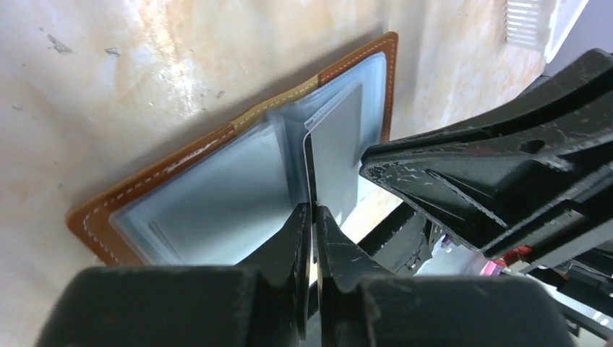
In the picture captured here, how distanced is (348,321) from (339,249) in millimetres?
52

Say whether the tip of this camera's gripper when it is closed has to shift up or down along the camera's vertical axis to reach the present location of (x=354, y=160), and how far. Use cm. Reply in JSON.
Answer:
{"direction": "up", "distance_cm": 2.7}

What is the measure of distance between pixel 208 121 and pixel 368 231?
6.87 inches

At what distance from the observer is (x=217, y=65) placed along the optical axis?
0.352 ft

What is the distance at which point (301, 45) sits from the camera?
13.0 centimetres

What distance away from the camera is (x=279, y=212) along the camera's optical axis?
0.15 meters

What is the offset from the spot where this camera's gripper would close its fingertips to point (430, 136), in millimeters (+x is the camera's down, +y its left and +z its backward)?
(-39, -63, -17)

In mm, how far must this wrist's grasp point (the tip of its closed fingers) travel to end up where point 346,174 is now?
37

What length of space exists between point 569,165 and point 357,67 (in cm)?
10.2

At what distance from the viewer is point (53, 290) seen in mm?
98

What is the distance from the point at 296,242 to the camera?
96 mm

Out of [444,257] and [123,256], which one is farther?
[444,257]

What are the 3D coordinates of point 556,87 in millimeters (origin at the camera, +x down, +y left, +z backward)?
(-42, -118, -148)

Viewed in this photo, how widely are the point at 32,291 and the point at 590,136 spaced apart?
20.3 cm

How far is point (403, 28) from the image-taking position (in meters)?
0.18

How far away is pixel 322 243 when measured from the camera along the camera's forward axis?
0.10 m

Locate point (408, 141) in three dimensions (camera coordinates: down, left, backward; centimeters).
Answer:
(-1.8, -5.2, -17.0)

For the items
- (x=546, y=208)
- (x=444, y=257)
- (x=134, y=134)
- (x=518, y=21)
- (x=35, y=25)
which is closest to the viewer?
(x=35, y=25)

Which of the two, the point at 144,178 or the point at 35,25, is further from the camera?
the point at 144,178

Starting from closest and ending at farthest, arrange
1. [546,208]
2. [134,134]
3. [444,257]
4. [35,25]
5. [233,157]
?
[35,25] < [134,134] < [233,157] < [546,208] < [444,257]

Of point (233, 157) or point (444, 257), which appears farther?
point (444, 257)

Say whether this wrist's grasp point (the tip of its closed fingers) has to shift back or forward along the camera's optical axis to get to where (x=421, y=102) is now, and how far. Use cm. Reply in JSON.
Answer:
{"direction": "forward", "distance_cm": 7.9}

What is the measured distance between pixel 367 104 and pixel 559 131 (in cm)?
8.4

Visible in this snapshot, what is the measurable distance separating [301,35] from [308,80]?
0.02 m

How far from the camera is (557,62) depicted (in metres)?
0.52

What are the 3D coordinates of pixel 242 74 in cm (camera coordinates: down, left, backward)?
(-3.7, 2.6, -11.5)

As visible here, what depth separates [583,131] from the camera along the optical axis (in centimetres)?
12.5
